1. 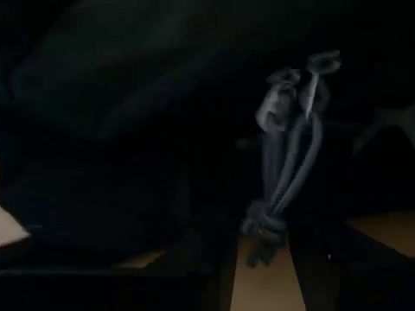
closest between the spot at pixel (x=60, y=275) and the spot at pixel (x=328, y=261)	The spot at pixel (x=60, y=275).
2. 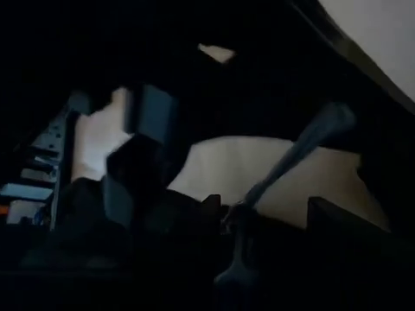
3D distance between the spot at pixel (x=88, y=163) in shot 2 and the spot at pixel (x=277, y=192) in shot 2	15.2 inches.
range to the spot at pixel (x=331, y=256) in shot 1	2.4 inches.
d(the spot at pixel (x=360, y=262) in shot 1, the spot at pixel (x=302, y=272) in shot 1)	1.2 inches.
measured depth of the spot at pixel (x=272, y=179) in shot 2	6.7 inches.
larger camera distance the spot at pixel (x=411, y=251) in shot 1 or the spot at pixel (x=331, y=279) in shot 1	The spot at pixel (x=411, y=251) in shot 1.
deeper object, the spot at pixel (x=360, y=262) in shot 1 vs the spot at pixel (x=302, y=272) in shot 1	The spot at pixel (x=302, y=272) in shot 1.
